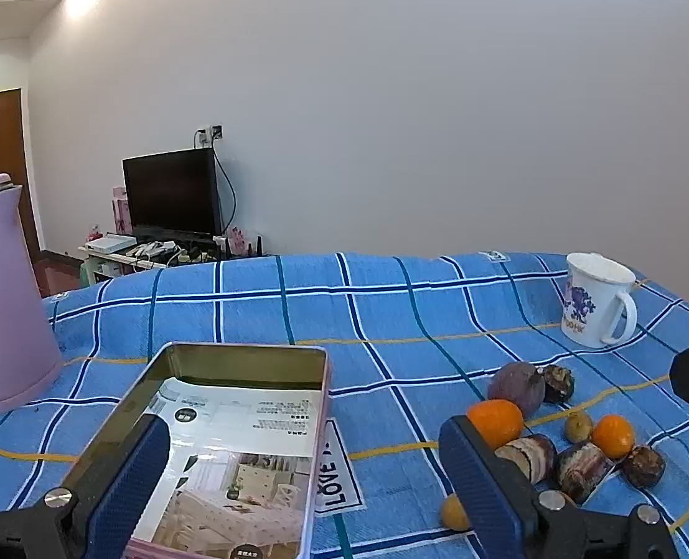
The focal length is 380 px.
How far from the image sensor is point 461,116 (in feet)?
4.17

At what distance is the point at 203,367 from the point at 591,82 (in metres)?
1.44

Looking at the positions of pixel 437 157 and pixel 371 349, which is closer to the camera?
pixel 371 349

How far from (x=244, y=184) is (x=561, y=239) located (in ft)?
4.70

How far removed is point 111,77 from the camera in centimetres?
203.7

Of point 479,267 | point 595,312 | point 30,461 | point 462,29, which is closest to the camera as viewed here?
point 30,461

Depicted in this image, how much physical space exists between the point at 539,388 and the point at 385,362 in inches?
5.97

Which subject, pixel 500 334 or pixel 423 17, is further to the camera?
pixel 423 17

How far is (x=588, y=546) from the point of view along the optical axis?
0.184ft

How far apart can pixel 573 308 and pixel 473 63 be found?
3.726 ft

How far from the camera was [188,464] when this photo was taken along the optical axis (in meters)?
0.24

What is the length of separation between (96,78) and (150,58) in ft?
2.39

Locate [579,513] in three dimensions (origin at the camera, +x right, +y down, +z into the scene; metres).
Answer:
(0.057, 0.052, 0.064)

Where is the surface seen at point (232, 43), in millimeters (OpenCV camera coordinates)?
(-511, -1184, 1576)

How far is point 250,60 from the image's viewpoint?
1.57 meters

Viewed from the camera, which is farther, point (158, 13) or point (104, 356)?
point (158, 13)

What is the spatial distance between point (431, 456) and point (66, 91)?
11.956 ft

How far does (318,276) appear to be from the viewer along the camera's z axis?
46.7 centimetres

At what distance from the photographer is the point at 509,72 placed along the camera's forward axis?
113.2cm

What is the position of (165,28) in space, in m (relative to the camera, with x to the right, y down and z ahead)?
(-0.987, -1.519, 1.714)

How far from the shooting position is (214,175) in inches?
67.60

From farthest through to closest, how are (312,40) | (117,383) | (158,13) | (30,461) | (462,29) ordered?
(158,13) > (312,40) > (462,29) > (117,383) > (30,461)

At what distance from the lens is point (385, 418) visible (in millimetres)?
294
